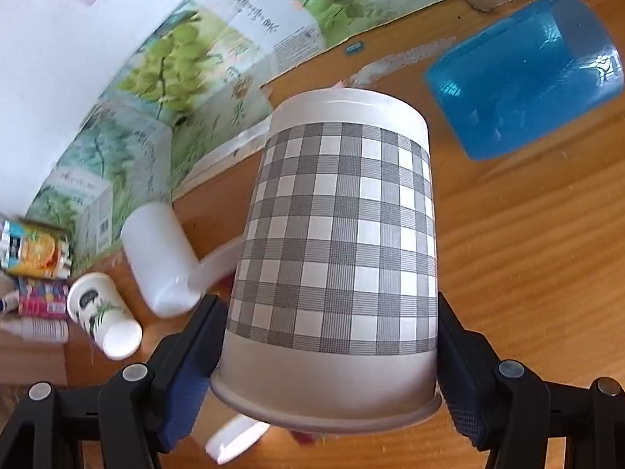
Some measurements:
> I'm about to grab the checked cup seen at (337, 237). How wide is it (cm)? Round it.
Approximately 5 cm
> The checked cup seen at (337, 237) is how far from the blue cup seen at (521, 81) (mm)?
Approximately 133 mm
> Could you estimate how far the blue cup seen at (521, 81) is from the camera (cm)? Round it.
Approximately 15 cm
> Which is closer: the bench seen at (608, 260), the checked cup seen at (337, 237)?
The checked cup
